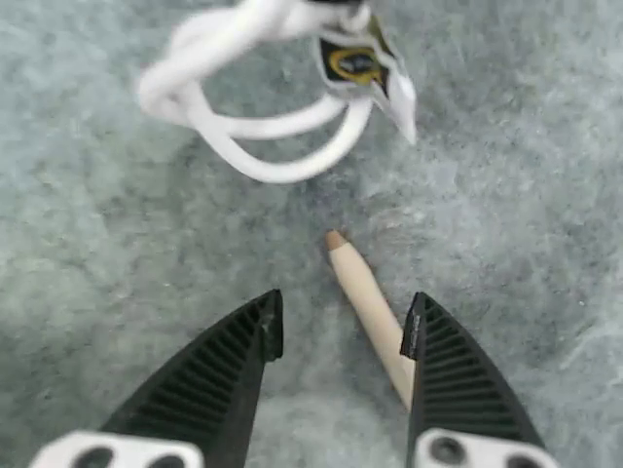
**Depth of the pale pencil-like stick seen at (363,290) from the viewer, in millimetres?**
around 147 millimeters

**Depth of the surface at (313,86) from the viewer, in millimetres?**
around 153 millimeters

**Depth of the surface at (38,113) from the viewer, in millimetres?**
around 151 millimeters

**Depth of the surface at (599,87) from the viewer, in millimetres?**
around 155 millimeters

